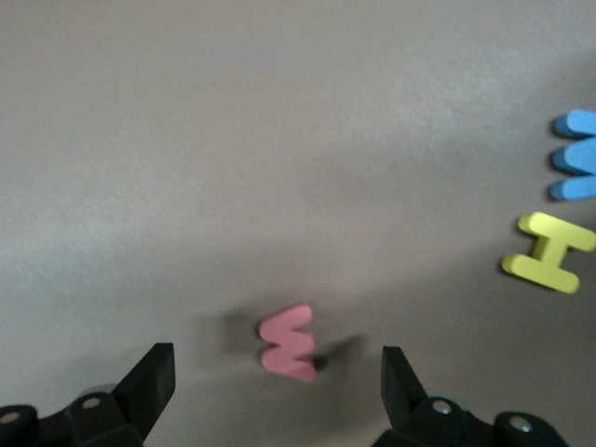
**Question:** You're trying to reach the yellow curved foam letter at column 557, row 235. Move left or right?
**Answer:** right

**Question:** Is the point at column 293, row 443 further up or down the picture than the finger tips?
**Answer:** down

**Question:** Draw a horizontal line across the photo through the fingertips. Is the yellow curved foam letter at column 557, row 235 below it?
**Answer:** no

